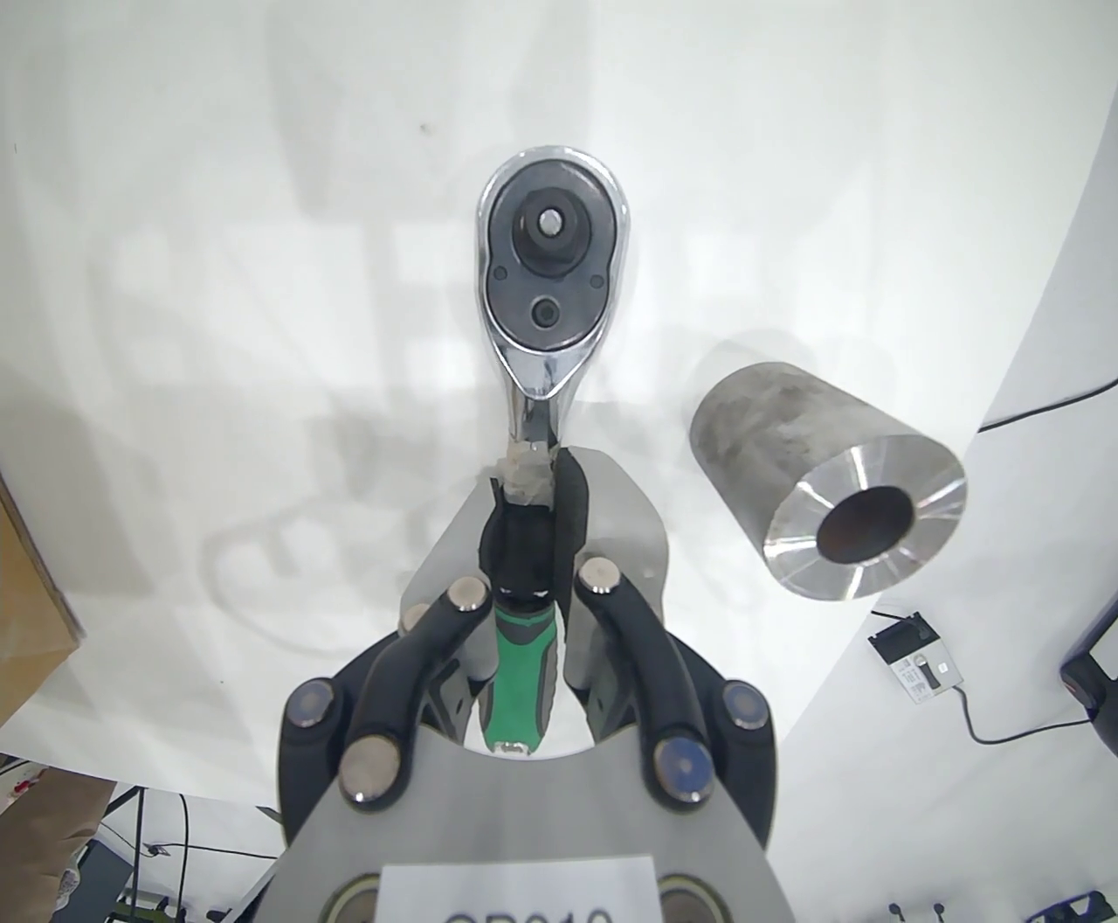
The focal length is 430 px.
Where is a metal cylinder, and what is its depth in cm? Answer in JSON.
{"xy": [844, 498], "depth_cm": 8.0}
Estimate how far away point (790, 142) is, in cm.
8.9
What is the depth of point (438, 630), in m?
0.078
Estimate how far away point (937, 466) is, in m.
0.076
